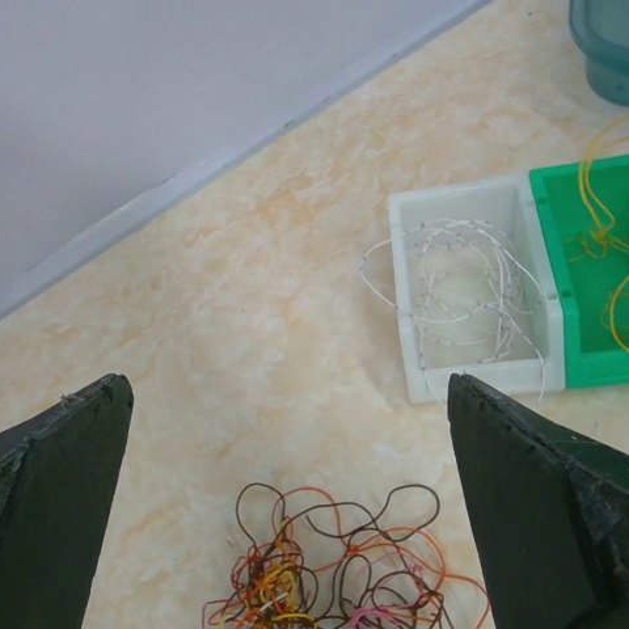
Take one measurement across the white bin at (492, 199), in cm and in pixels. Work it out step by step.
Physical size ≈ 12.0 cm
Opposite edges: (395, 295), (553, 281)
Size in pixels = sqrt((553 - 395)^2 + (295 - 281)^2) = 159 px
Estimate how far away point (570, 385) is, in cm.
43.8
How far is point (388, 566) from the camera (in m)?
0.441
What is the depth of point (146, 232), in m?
0.688
